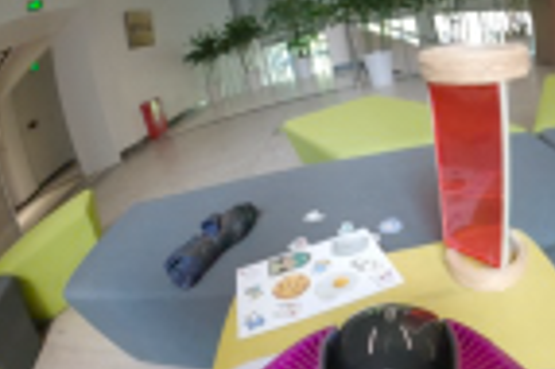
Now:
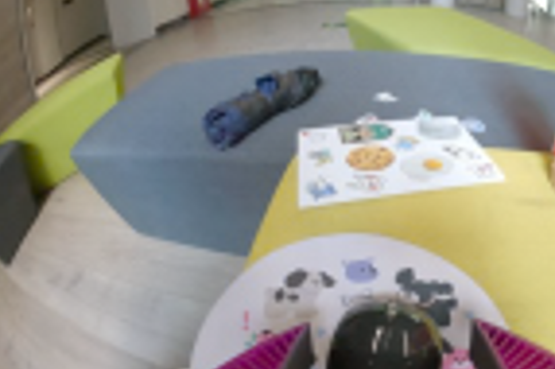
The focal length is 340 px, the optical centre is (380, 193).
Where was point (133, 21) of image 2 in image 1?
[97, 147]
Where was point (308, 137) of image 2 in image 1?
[244, 276]
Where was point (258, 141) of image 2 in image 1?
[212, 278]
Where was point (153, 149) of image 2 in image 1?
[131, 292]
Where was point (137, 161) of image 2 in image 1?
[121, 302]
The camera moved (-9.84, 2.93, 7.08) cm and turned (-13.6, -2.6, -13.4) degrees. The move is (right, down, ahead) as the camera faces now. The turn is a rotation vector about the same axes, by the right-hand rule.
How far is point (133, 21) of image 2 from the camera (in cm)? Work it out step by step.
Same point in image 1: (97, 147)
Lens distortion: too large to triangulate
Estimated depth ≈ 321.2 cm
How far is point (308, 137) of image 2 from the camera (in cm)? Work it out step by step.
Same point in image 1: (244, 276)
Lens distortion: too large to triangulate
Estimated depth ≈ 40.7 cm
